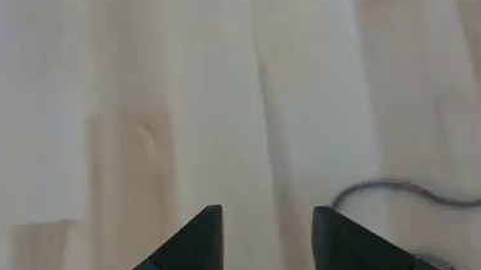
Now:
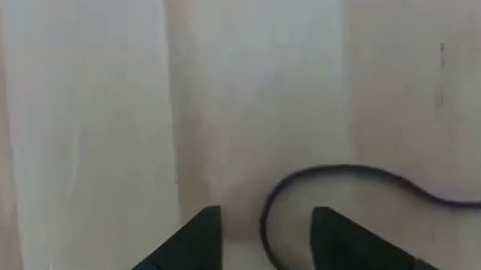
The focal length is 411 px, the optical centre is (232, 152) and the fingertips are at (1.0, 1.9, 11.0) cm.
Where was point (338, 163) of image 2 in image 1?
[377, 180]
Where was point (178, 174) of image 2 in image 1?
[274, 196]
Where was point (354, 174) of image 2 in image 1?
[389, 188]
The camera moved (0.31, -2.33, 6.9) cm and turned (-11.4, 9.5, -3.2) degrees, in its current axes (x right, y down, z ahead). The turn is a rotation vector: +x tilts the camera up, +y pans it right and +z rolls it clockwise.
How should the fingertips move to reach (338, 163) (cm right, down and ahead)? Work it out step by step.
In image 1: (377, 180)
Lens distortion: small
With the camera's turn undone = (377, 180) rotated by (11.4, -9.5, 3.2) degrees = (305, 104)
Shift in y = 104 − 163 = -59 px
Pixels from centre = 104 − 152 = -48 px
Depth = (focal length × move down − pixels from centre × move ahead) ÷ shift = (411 × (-2.33) − (-48) × 6.9) ÷ (-59) = (-957.63 − (-331.2)) ÷ (-59) = -626.43 ÷ (-59) = 10.6 cm
Right of the camera = (x − centre x) × depth ÷ focal length = (338 − 232) × 10.6 ÷ 411 = 2.7 cm
Down from the camera = (y − centre y) × depth ÷ focal length = (163 − 152) × 10.6 ÷ 411 = 0.3 cm
Offset = (right, down, depth) − fingertips = (2.7, 0.3, 10.6) − (1.0, 1.9, 11.0) = (1.7, -1.6, -0.4) cm
Would closing now pinch that exact spot? maybe
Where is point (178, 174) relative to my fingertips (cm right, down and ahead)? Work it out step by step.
In image 1: (274, 196)
Lens distortion: small
With the camera's turn undone = (274, 196) rotated by (11.4, -9.5, 3.2) degrees = (205, 114)
Shift in y = 114 − 174 = -60 px
Pixels from centre = 114 − 152 = -38 px
Depth = (focal length × move down − pixels from centre × move ahead) ÷ shift = (411 × (-2.33) − (-38) × 6.9) ÷ (-60) = (-957.63 − (-262.2)) ÷ (-60) = -695.43 ÷ (-60) = 11.6 cm
Right of the camera = (x − centre x) × depth ÷ focal length = (178 − 232) × 11.6 ÷ 411 = -1.5 cm
Down from the camera = (y − centre y) × depth ÷ focal length = (174 − 152) × 11.6 ÷ 411 = 0.6 cm
Offset = (right, down, depth) − fingertips = (-1.5, 0.6, 11.6) − (1.0, 1.9, 11.0) = (-2.5, -1.3, 0.6) cm
Would closing now pinch that exact spot? maybe
